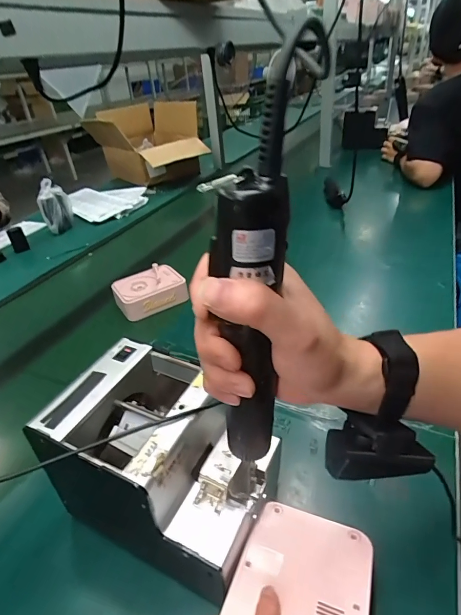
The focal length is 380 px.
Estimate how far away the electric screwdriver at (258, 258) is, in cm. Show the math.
Edge pixels: (271, 179), (250, 493)
Actual size across the view ~ 21.3 cm
Size in the image = sqrt((271 - 250)**2 + (493 - 179)**2) = 315 px
Distance = focal length * actual size / size in the image = 380 * 21.3 / 315 = 25.7 cm
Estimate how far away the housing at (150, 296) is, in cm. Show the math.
Edge pixels: (116, 304), (183, 277)
Actual size across the view ~ 14.1 cm
Size in the image = sqrt((183 - 116)**2 + (304 - 277)**2) = 72 px
Distance = focal length * actual size / size in the image = 380 * 14.1 / 72 = 74.4 cm
